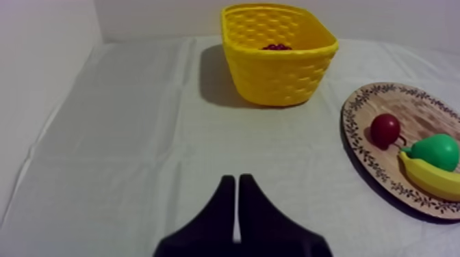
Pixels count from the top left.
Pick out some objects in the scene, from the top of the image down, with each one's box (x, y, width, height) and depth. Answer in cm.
- yellow plastic basket: [221, 3, 117, 103]; 35.8 cm
- red grape bunch: [262, 44, 30, 7]; 52.8 cm
- round wooden plate: [342, 83, 118, 137]; 42.6 cm
- red cherry: [370, 113, 30, 37]; 35.1 cm
- green pear: [402, 134, 57, 38]; 29.3 cm
- yellow banana: [399, 152, 61, 49]; 27.3 cm

